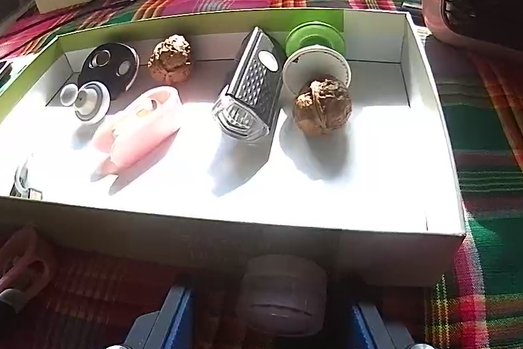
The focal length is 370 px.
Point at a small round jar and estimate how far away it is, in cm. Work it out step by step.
Location: (283, 295)
Endpoints: (239, 290), (326, 301)
Apparent span = sqrt((326 - 239)**2 + (301 - 290)**2) = 88 px
Actual span ~ 2.7 cm
Depth = focal length * actual span / apparent span = 370 * 2.7 / 88 = 11.4 cm
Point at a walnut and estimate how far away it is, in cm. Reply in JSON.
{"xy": [170, 59], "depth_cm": 19.9}
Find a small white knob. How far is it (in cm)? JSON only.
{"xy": [90, 101], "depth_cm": 19.6}
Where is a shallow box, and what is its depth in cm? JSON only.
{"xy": [441, 170], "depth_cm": 12.3}
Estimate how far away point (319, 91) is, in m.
0.162
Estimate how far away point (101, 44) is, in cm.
23.1
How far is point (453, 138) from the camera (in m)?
0.169
